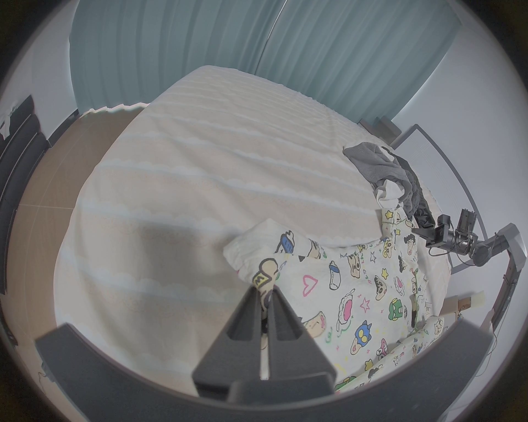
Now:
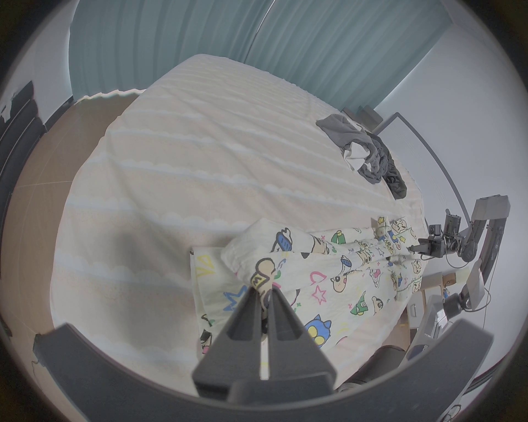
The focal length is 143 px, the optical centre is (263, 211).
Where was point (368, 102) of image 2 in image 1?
[385, 113]
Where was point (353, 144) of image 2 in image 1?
[388, 182]
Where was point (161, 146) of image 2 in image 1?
[140, 241]
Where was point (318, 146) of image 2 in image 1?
[351, 193]
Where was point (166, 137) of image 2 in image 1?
[147, 223]
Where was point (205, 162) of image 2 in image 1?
[206, 273]
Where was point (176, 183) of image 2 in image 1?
[171, 317]
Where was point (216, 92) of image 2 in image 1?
[222, 121]
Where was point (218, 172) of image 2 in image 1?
[227, 289]
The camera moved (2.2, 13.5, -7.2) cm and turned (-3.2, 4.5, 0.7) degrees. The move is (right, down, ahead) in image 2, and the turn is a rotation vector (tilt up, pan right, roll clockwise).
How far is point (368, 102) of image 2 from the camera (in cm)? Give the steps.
Same point in image 1: (385, 113)
Lens distortion: too large to triangulate
Depth ≈ 130.6 cm
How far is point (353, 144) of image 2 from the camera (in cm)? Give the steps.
Same point in image 1: (388, 182)
Lens distortion: too large to triangulate
Depth ≈ 44.3 cm
